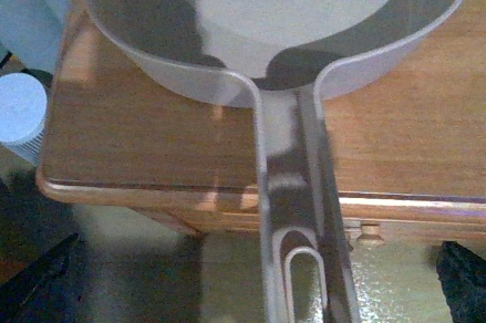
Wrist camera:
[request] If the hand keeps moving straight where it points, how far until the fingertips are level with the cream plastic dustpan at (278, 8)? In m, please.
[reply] around 0.222 m
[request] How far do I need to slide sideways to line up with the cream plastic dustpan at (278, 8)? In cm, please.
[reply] right: 2.8 cm
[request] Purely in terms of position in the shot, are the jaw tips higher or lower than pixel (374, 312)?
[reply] higher
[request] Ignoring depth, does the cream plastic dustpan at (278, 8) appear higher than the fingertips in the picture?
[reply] yes
